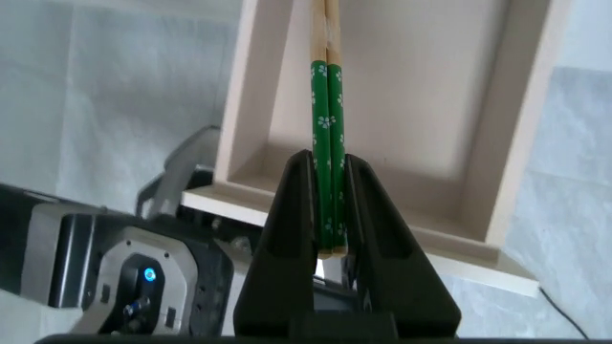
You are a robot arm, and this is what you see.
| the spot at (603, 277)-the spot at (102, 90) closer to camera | The spot at (603, 277). |
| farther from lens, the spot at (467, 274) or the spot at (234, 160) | The spot at (234, 160). |
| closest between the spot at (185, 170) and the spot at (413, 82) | The spot at (413, 82). |
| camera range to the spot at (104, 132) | 103.1 centimeters. |
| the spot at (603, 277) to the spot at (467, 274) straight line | 65.9 centimeters. |
